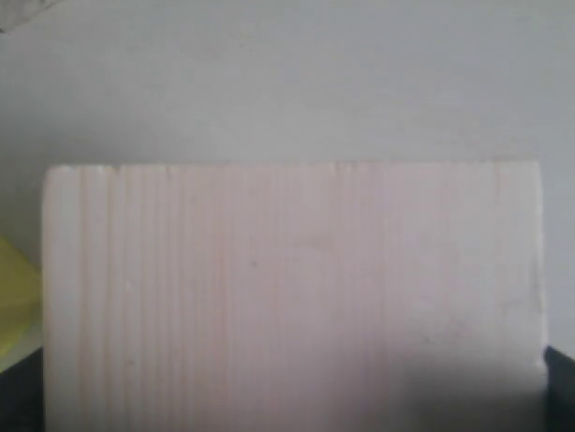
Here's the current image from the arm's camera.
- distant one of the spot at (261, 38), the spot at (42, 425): spot at (261, 38)
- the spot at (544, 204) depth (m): 0.213
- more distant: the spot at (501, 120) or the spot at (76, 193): spot at (501, 120)
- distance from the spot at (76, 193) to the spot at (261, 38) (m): 0.182
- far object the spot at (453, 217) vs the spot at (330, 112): spot at (330, 112)
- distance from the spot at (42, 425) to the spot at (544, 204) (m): 0.214
